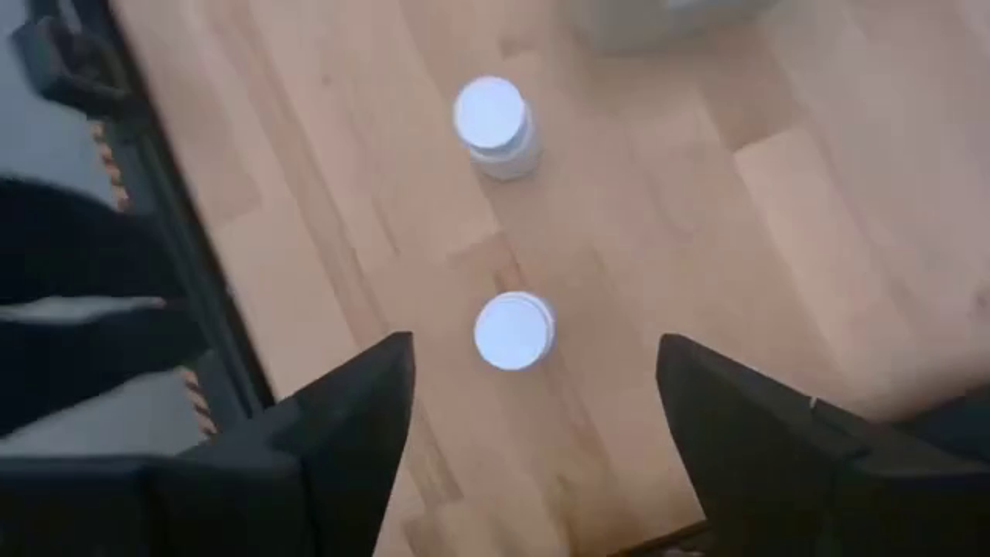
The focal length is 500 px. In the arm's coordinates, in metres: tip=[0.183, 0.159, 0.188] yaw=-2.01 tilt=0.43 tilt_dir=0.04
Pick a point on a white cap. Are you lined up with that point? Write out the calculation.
White cap: at (514, 325)
Going straight down, the gripper lands at: (579, 315)
Error right in the image ≈ -0.027 m
Error up in the image ≈ -0.002 m
Image right, in the arm's axes = (cos(yaw), sin(yaw)) = (cos(-2.01), sin(-2.01)) = (-0.425, -0.905)
Image up, in the arm's axes = (-sin(yaw), cos(yaw)) = (0.905, -0.425)
Move = error right × image right + error up × image up = -0.027 × (-0.425, -0.905) + (-0.002) × (0.905, -0.425) = (0.010, 0.025) m
Target = tip + move = (0.183, 0.159) + (0.010, 0.025) = (0.193, 0.184) m
Length of the move = √(0.010² + 0.025²) = 0.027 m
Lined up (within 0.02 m)? 0.027 ≥ 0.02, so no
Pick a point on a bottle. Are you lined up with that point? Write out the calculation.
Bottle: at (492, 115)
Going straight down, the gripper lands at: (579, 315)
Error right in the image ≈ -0.038 m
Error up in the image ≈ 0.098 m
Image right, in the arm's axes = (cos(yaw), sin(yaw)) = (cos(-2.01), sin(-2.01)) = (-0.425, -0.905)
Image up, in the arm's axes = (-sin(yaw), cos(yaw)) = (0.905, -0.425)
Move = error right × image right + error up × image up = -0.038 × (-0.425, -0.905) + 0.098 × (0.905, -0.425) = (0.105, -0.007) m
Target = tip + move = (0.183, 0.159) + (0.105, -0.007) = (0.288, 0.152) m
Length of the move = √(0.105² + (-0.007)²) = 0.105 m
Lined up (within 0.02 m)? 0.105 ≥ 0.02, so no
